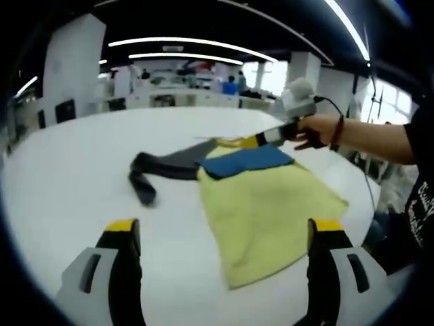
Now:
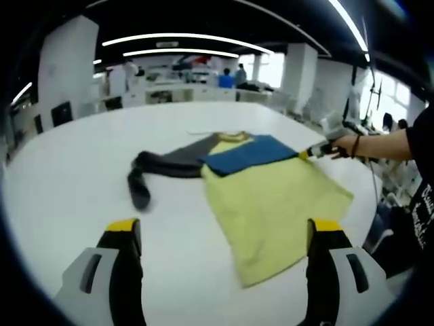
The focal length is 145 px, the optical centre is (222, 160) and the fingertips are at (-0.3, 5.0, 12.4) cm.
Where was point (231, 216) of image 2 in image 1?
[223, 220]
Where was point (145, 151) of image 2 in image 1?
[143, 153]
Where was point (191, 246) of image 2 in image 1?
[184, 246]
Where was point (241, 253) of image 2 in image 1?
[230, 256]
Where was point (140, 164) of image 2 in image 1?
[138, 166]
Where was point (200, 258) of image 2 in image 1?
[191, 258]
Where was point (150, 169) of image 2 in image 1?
[149, 170]
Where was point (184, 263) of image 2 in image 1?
[177, 262]
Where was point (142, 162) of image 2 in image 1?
[140, 164]
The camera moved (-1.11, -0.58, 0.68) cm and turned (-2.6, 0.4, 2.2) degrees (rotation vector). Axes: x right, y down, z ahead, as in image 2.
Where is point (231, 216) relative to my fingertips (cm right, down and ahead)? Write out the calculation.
In image 1: (223, 220)
Lens distortion: small
With the camera's turn undone = (223, 220) rotated by (2.6, -0.4, -2.2) degrees = (224, 212)
Shift in x = 224 - 231 = -7 px, too small to triangulate
Estimated depth: about 22.6 cm
Right of the camera: about 1.4 cm
Down from the camera: about 9.3 cm
Offset = (right, down, depth) - fingertips = (1.4, 9.3, 22.6) - (-0.3, 5.0, 12.4) = (1.7, 4.3, 10.2) cm
Is that point where the fingertips would close? no
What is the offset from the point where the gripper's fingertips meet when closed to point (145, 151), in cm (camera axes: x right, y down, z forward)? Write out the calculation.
In image 1: (143, 153)
Lens distortion: too large to triangulate
Estimated depth: about 30.3 cm
Right of the camera: about -18.1 cm
Down from the camera: about -2.0 cm
Offset = (right, down, depth) - fingertips = (-18.1, -2.0, 30.3) - (-0.3, 5.0, 12.4) = (-17.8, -7.0, 17.9) cm
Is that point where the fingertips would close? no
